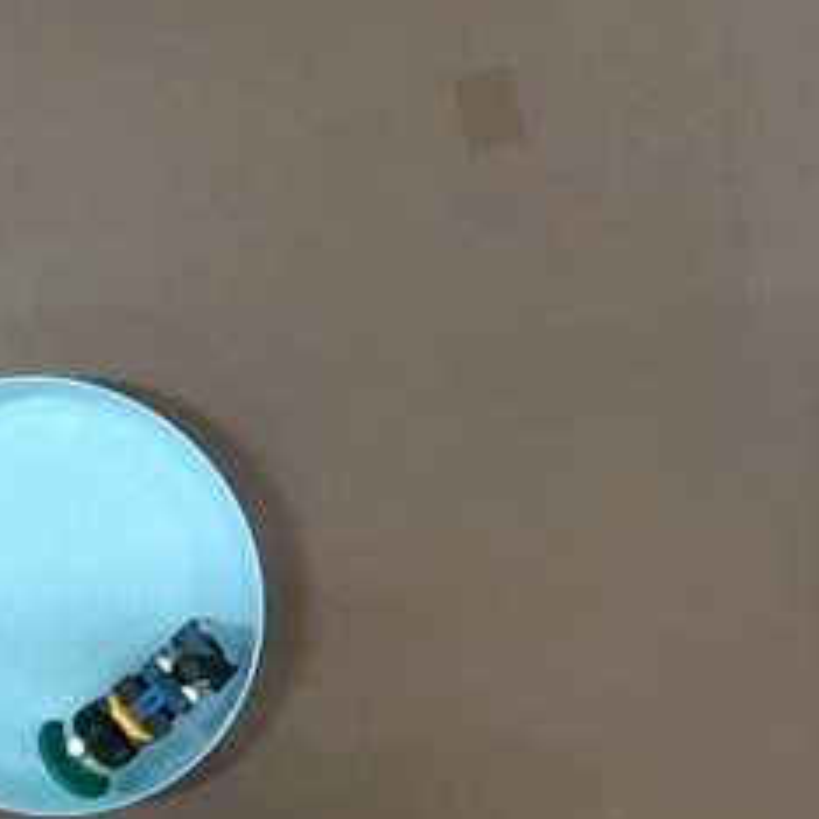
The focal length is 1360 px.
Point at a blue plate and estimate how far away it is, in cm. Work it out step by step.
Pixel: (36, 526)
Endpoints: (45, 379), (45, 813)
Size in pixels = 813 − 379 = 434 px
True size ≈ 18.2 cm
Distance = focal length × true size / size in pixels = 1360 × 18.2 / 434 = 57.0 cm
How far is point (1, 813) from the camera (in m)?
0.590
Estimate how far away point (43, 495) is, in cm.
56.9
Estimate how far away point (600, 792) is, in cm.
57.3
